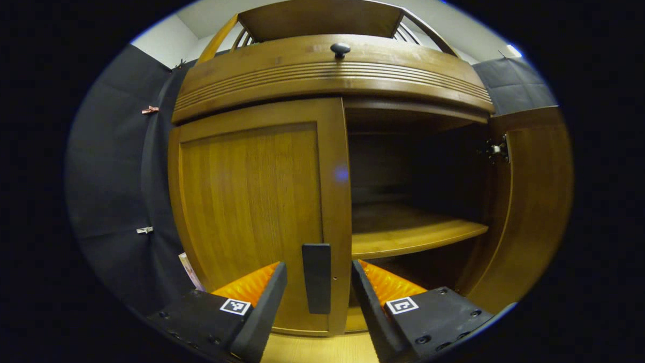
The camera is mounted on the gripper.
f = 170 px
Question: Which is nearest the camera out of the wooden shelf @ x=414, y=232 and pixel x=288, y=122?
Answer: Should be pixel x=288, y=122.

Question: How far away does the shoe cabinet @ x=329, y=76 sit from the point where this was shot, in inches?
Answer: Looks like 7.0 in.

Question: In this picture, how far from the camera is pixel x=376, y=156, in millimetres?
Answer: The depth is 524 mm.

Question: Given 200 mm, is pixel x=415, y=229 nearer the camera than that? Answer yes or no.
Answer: No

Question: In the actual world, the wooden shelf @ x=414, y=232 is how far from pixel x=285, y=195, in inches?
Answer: I get 9.1 in.

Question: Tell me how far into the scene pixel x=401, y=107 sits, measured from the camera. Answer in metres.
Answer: I'd estimate 0.187 m.

